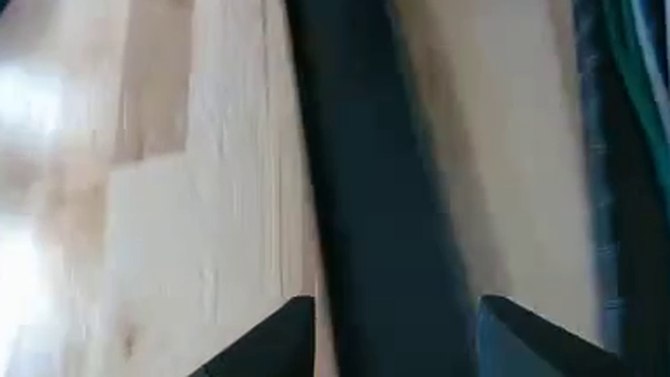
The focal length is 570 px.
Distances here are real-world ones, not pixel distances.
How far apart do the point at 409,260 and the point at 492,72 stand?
0.274 ft

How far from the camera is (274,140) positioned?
0.254m

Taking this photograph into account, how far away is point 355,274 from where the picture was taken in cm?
21.1

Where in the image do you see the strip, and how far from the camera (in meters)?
(365,168), 0.228 meters

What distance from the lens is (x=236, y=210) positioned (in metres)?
0.246

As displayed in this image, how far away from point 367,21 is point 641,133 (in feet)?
0.408

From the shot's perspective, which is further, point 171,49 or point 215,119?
point 171,49

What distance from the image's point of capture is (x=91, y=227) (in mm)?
274

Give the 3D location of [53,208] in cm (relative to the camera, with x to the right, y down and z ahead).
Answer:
(-14.4, 1.0, 28.9)

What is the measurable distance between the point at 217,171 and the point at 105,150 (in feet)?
0.238

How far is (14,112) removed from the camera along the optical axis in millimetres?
332

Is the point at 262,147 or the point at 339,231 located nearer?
the point at 339,231

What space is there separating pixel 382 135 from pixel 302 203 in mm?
43

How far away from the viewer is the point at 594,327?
0.177m

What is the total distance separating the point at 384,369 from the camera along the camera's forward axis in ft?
0.632

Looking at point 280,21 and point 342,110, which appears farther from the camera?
point 280,21

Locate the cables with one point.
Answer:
[662,98]

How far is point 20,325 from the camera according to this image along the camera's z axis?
0.872ft

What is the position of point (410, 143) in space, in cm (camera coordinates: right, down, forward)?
(3.0, -1.7, 22.5)
